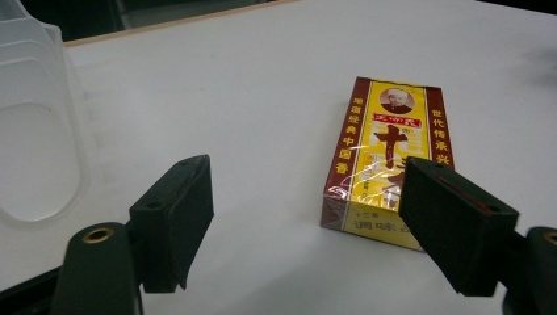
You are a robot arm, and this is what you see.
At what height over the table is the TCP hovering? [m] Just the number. 0.040
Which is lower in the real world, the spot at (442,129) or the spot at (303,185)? spot at (303,185)
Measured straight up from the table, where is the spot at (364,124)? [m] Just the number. 0.024
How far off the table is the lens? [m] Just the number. 0.123
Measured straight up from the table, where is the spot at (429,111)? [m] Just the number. 0.023
